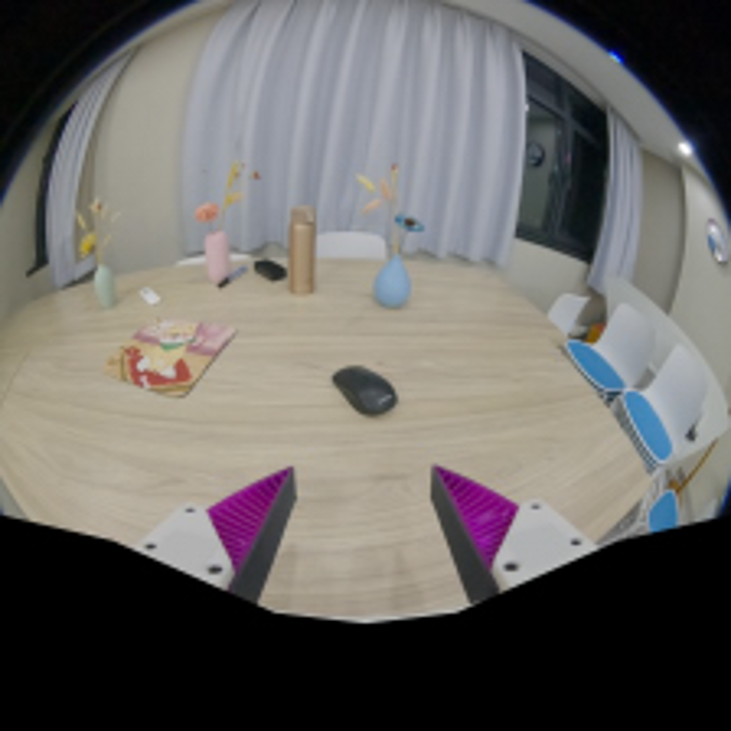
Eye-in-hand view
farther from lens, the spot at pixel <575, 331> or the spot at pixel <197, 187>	The spot at pixel <575, 331>
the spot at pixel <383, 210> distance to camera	121.8cm
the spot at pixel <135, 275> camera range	74.9cm
